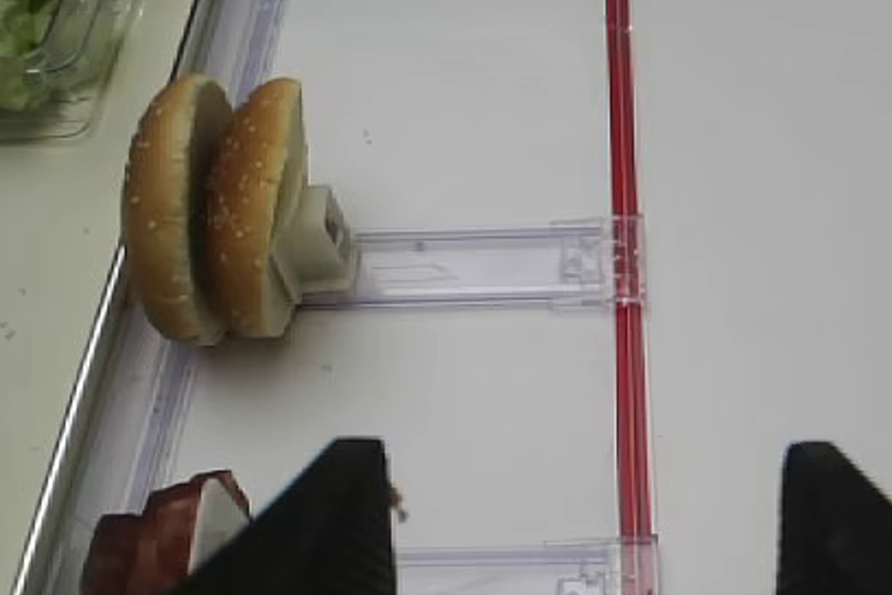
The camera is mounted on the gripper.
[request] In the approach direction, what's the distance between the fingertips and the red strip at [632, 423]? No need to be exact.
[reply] Estimated 22 centimeters.
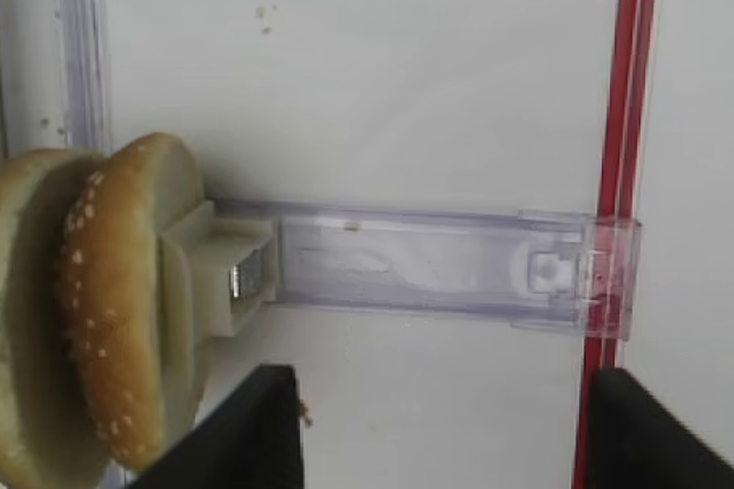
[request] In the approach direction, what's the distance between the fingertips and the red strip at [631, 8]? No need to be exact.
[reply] Estimated 13 centimeters.
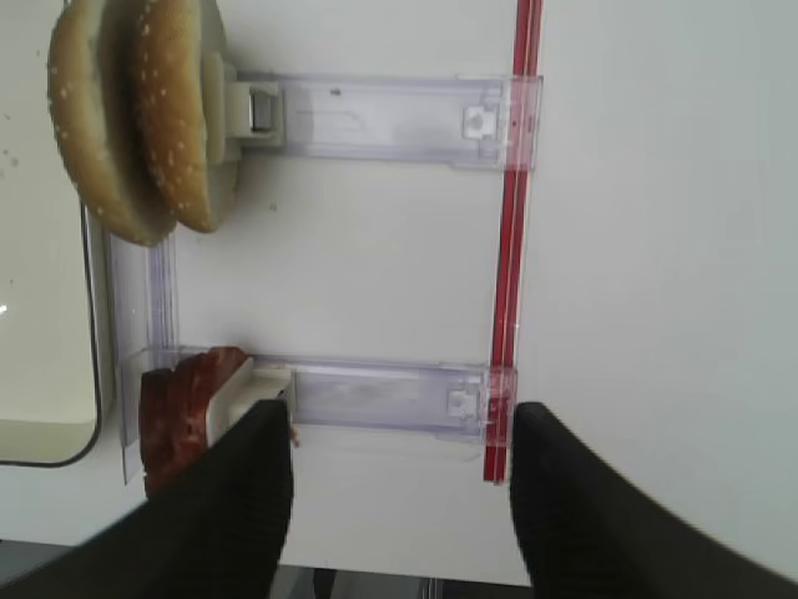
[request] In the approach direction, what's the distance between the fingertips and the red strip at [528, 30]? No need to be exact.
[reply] Estimated 18 centimeters.
